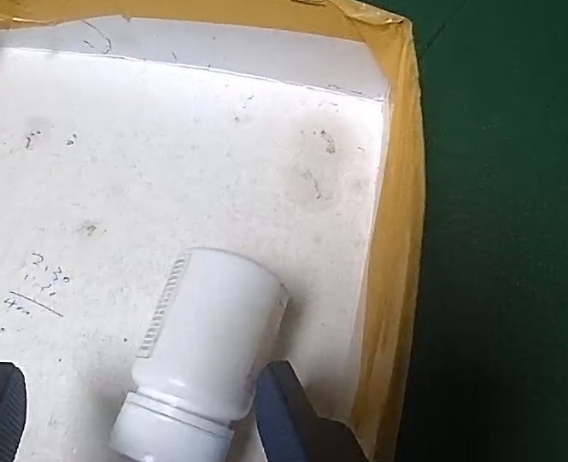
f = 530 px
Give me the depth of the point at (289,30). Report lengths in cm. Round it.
17 cm

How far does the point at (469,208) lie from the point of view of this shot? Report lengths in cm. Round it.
18 cm

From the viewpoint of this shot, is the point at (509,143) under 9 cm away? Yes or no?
no

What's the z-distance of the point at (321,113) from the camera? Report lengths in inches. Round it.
7 in

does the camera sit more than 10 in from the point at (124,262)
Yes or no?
no

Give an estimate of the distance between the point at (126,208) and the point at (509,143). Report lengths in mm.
145 mm

